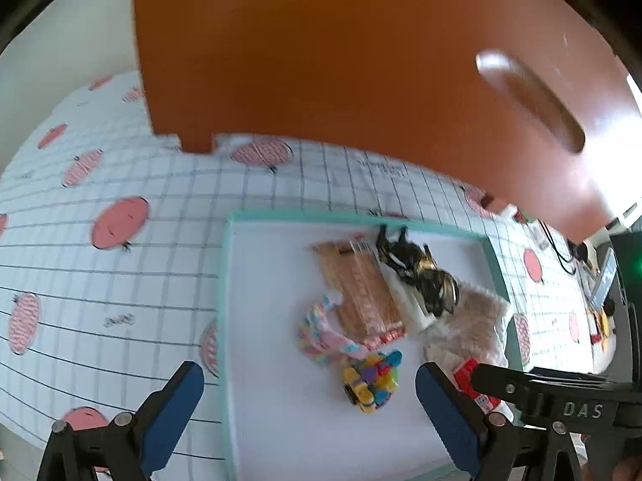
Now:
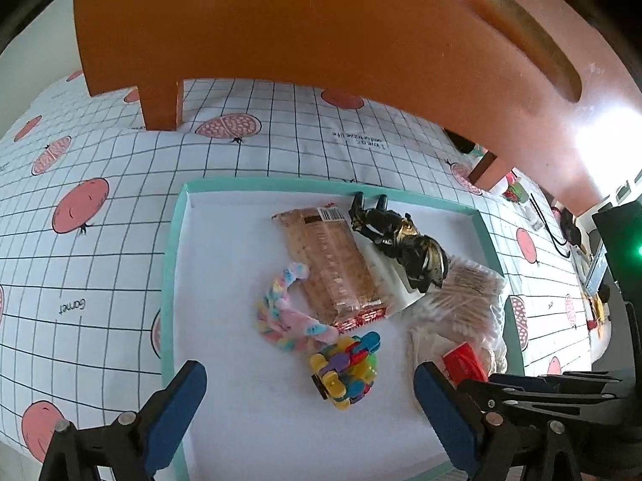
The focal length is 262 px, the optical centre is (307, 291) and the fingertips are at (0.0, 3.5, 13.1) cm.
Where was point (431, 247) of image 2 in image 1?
[446, 280]
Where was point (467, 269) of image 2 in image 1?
[475, 295]
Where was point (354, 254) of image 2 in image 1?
[380, 284]
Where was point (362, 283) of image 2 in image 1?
[387, 308]
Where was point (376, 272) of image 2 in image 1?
[398, 299]
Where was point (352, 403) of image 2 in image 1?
[376, 408]
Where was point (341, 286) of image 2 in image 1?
[370, 310]
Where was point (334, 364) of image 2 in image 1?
[365, 377]
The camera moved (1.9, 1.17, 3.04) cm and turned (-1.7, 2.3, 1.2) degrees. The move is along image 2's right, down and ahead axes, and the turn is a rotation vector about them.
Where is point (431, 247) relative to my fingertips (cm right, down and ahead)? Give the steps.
Same point in image 1: (446, 280)
Lens distortion: too large to triangulate
Depth ≈ 14.5 cm
Right of the camera ≈ 7.5 cm
Down from the camera ≈ -2.7 cm
From the fingertips = (right, down, depth) − fingertips = (7.5, -2.7, 14.5) − (0.0, 3.5, 13.1) = (7.5, -6.2, 1.4) cm
Between the fingers? no
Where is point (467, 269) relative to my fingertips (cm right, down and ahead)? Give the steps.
Same point in image 1: (475, 295)
Lens distortion: too large to triangulate
Depth ≈ 19.0 cm
Right of the camera ≈ 13.4 cm
Down from the camera ≈ -1.8 cm
From the fingertips = (right, down, depth) − fingertips = (13.4, -1.8, 19.0) − (0.0, 3.5, 13.1) = (13.4, -5.3, 5.9) cm
Between the fingers? no
